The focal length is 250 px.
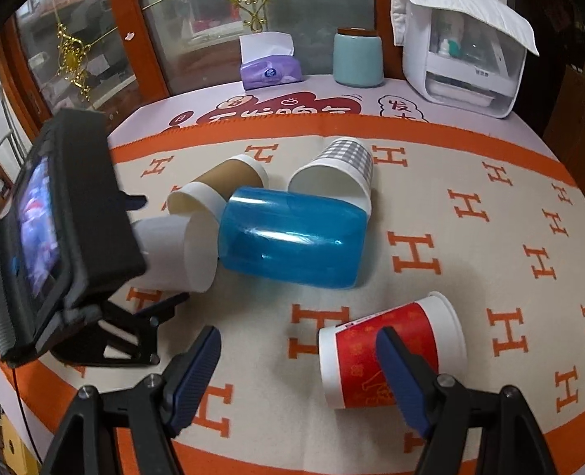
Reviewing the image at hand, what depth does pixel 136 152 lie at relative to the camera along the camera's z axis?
403 millimetres

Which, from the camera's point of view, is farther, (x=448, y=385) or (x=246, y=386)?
(x=246, y=386)

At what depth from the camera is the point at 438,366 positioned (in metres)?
0.099

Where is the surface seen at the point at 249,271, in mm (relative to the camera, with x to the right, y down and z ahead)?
(-33, 26, 190)

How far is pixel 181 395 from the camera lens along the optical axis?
67mm

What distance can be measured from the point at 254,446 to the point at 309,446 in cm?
3.9

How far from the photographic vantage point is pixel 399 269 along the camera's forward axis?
201mm

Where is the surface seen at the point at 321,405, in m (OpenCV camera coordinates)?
(0.020, 0.114, 0.144)

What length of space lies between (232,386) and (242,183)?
16.5 cm

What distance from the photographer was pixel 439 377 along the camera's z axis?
6.8 cm

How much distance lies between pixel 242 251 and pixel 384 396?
133mm

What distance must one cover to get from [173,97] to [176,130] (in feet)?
0.964

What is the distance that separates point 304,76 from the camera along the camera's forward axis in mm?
537

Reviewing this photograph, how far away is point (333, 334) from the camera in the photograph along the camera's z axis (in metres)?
0.131

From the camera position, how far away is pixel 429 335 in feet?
0.352

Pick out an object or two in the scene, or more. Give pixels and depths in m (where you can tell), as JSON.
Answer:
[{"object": "cloth", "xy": [504, 234], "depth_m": 0.208}, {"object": "purple tissue box", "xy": [268, 67], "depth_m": 0.468}, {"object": "red paper cup", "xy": [361, 356], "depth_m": 0.114}, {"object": "white appliance", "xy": [458, 44]}, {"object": "teal canister", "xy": [357, 59], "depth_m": 0.407}]

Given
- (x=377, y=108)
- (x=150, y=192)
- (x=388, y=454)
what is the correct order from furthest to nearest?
(x=377, y=108) → (x=150, y=192) → (x=388, y=454)

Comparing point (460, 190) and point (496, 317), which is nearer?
point (496, 317)
